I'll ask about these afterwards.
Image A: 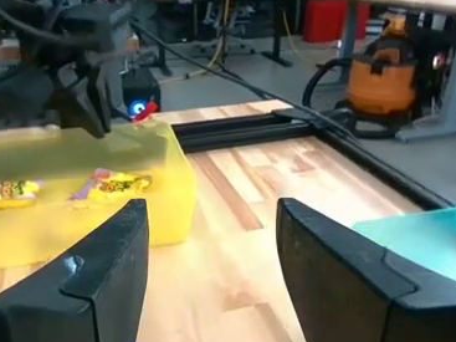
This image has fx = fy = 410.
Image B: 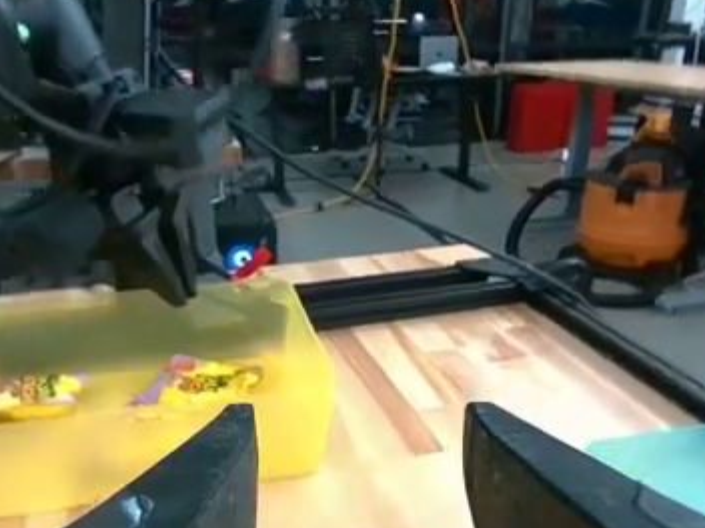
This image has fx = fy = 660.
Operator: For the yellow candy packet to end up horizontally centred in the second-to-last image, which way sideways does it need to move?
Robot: right
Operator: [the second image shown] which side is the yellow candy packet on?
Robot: left
